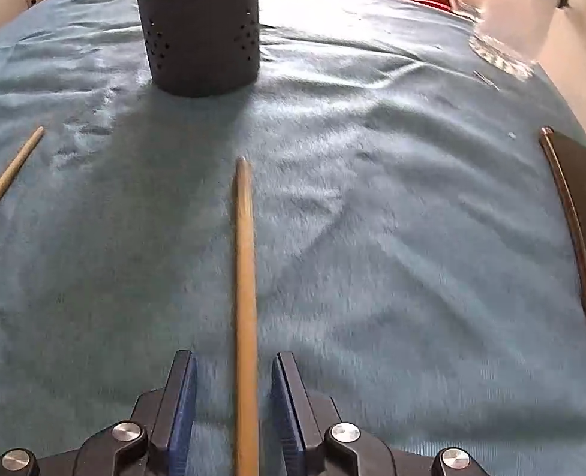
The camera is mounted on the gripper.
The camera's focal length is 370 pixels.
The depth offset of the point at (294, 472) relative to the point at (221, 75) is -0.14 m.
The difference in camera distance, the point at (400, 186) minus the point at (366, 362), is 0.05 m.
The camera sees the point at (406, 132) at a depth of 0.21 m.
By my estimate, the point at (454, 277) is 0.16 m from the camera.
